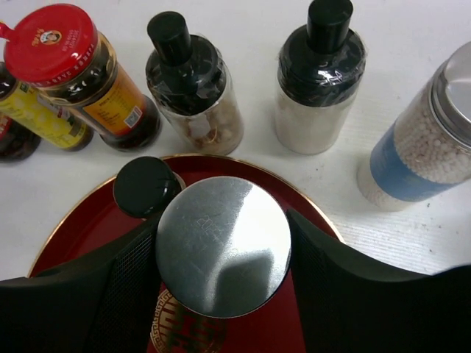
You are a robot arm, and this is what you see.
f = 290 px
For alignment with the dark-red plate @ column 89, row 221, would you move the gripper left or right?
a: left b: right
a: left
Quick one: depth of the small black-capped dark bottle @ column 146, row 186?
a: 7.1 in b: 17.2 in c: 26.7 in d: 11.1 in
a: 7.1 in
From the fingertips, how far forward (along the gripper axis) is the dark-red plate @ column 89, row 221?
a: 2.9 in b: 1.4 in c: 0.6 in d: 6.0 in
a: 2.9 in
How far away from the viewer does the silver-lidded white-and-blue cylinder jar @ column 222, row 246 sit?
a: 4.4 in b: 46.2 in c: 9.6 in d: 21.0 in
a: 4.4 in
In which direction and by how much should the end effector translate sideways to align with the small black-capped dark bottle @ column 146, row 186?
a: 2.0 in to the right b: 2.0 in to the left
b: 2.0 in to the left
